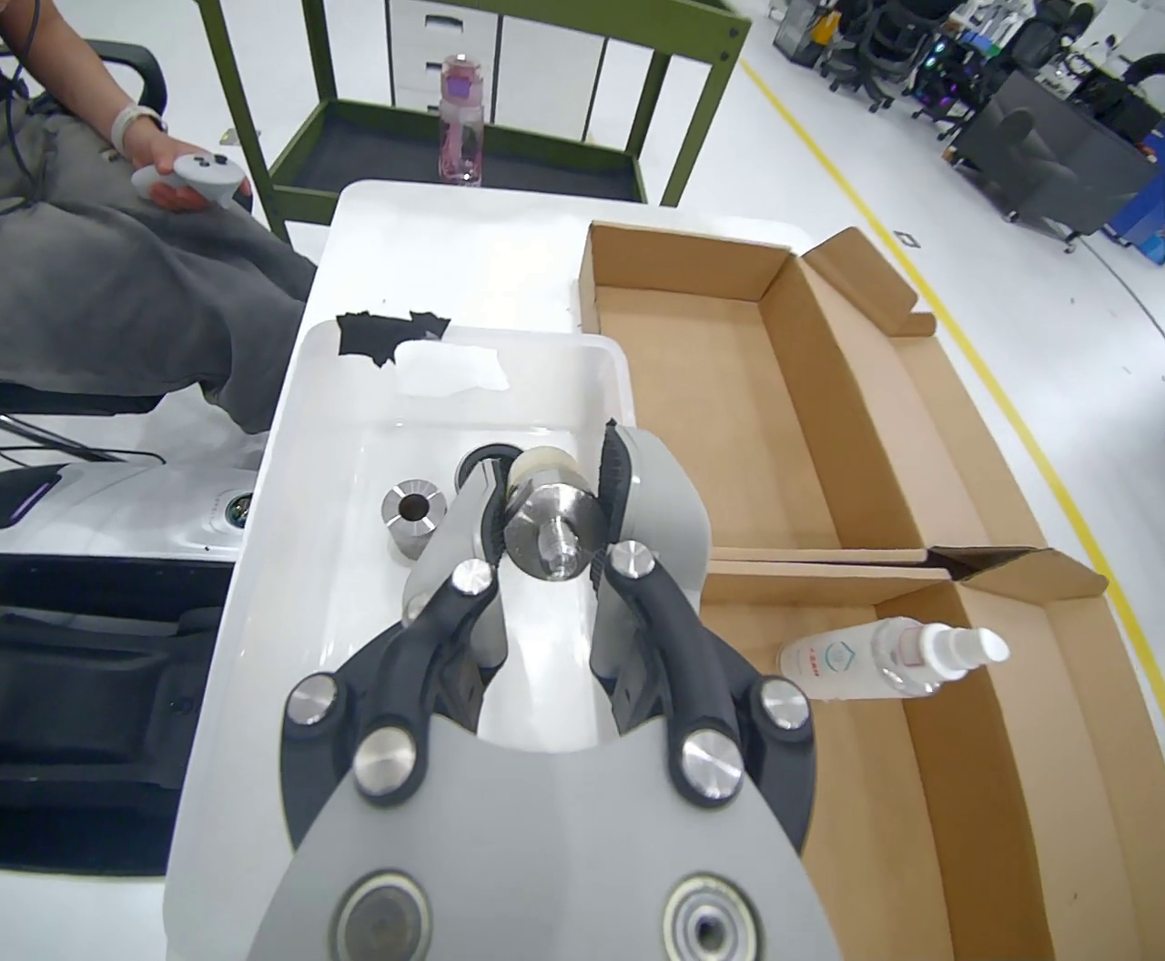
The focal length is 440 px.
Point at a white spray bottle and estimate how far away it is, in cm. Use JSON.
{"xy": [873, 660], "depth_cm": 21.5}
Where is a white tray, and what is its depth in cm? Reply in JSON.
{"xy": [272, 509], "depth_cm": 20.7}
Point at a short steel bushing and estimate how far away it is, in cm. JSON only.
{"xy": [416, 520], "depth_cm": 27.4}
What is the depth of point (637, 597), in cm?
8.3
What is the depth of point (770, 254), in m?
0.428
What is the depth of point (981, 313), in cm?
178.7
